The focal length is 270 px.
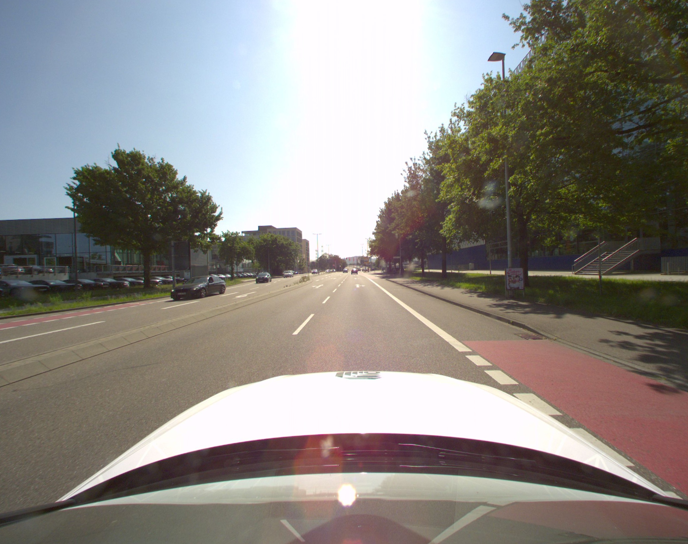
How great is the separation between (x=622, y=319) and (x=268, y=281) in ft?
121

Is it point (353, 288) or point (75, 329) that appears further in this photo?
point (353, 288)

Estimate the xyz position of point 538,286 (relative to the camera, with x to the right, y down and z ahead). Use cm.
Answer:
(1148, 86, 1561)

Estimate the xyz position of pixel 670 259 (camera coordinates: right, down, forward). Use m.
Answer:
(25.41, -0.98, 20.18)

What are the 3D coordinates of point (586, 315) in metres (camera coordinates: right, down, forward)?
(6.51, 1.14, 7.07)

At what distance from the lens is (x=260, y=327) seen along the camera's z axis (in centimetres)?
743

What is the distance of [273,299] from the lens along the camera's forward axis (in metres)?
14.4

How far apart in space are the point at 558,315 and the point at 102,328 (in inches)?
510

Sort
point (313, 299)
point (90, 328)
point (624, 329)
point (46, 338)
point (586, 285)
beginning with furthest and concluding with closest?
point (586, 285) > point (313, 299) > point (90, 328) > point (46, 338) > point (624, 329)

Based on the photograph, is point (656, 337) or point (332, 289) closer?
point (656, 337)

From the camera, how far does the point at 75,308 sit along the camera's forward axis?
15652 mm

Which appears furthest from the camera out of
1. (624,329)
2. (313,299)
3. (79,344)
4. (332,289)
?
(332,289)

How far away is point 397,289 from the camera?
19.5 meters

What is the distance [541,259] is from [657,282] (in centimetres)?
2400

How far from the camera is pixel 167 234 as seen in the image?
989 inches

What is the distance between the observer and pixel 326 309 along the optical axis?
1054 centimetres

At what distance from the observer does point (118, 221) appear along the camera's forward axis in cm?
2401

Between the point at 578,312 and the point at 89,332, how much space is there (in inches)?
534

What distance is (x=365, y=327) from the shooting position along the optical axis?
722 centimetres

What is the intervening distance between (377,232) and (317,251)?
1694 cm

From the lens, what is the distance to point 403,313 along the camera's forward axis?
9.34 meters

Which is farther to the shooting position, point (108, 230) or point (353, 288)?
point (108, 230)

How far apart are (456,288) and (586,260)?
2224cm
